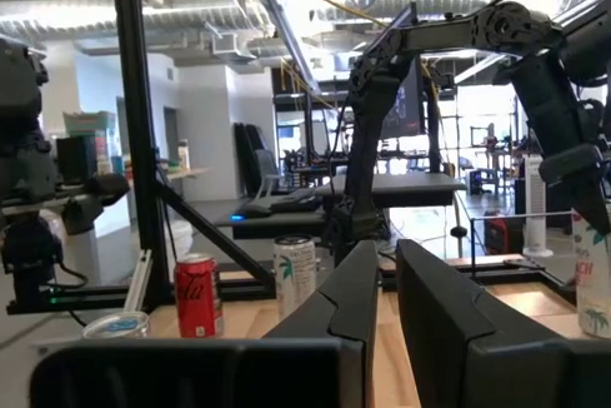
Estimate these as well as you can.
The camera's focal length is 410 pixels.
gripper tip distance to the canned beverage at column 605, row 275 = 43.6 cm
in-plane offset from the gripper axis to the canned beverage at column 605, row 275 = right 26.8 cm, down 19.3 cm
